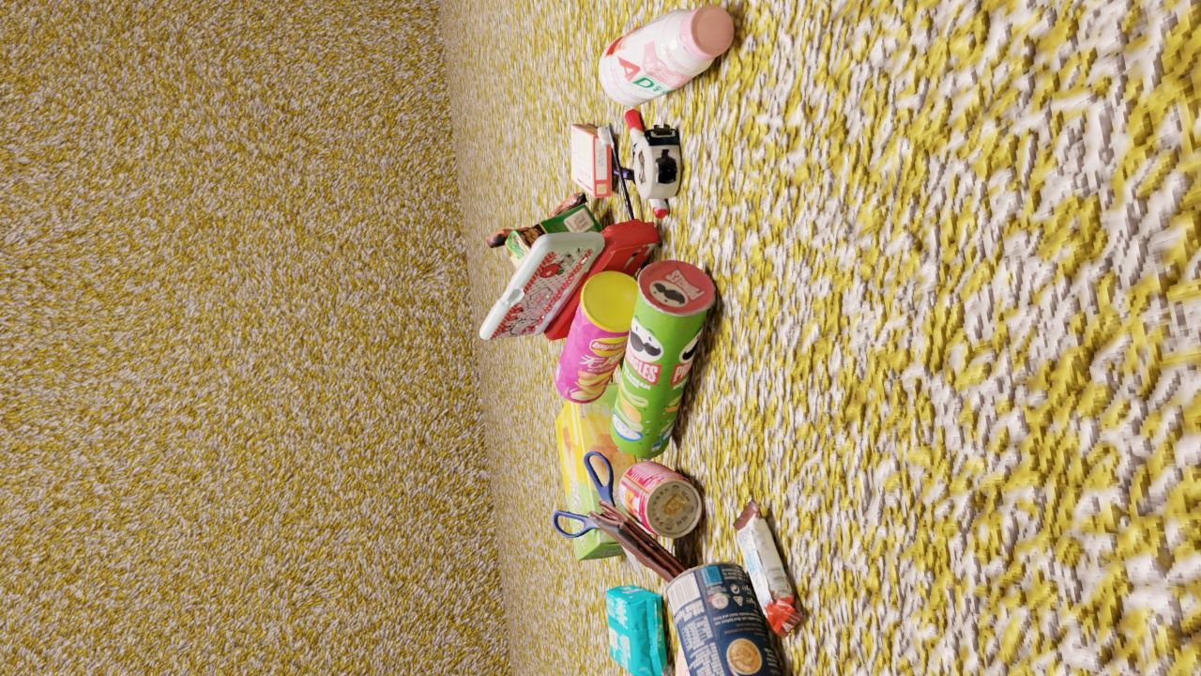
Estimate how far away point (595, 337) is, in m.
0.955
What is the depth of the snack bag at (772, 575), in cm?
70.2
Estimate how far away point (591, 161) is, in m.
1.109
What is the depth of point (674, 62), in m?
0.737
